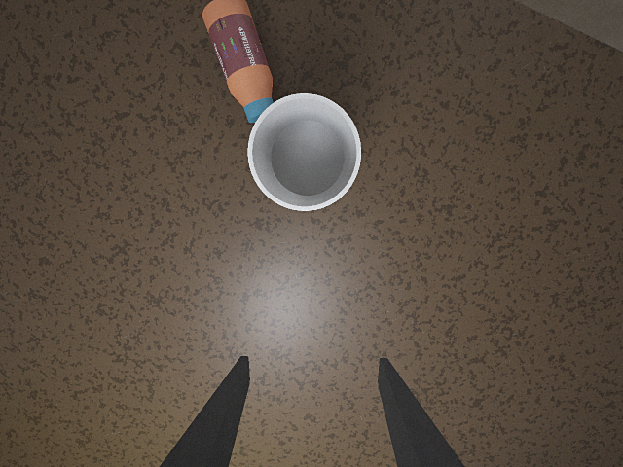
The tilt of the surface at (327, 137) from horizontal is 0°.
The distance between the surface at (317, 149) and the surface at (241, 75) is 4 inches.
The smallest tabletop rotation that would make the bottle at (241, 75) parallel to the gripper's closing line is 71°.
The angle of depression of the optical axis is 78°.
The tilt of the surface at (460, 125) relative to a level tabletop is 0°.
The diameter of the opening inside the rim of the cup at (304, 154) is 3 inches.
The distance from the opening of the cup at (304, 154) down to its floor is 3 inches.
